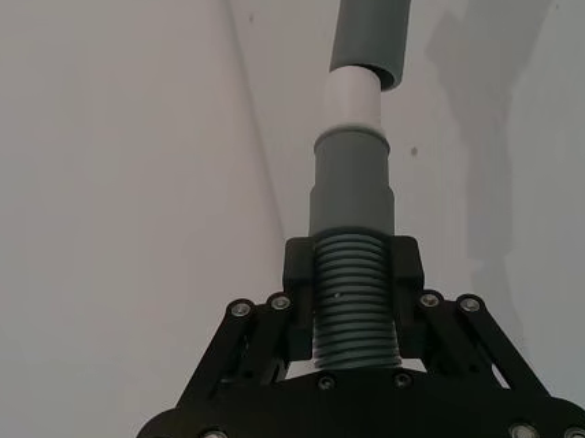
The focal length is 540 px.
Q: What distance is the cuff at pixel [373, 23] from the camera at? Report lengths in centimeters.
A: about 18.0 centimeters
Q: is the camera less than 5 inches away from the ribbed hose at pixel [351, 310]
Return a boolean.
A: false
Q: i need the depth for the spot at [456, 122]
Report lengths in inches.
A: about 11.2 inches
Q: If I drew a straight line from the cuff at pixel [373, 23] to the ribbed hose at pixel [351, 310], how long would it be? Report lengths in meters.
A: about 0.097 meters
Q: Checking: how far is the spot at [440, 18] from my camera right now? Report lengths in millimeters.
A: about 305 millimeters
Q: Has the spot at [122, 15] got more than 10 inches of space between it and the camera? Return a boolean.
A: true
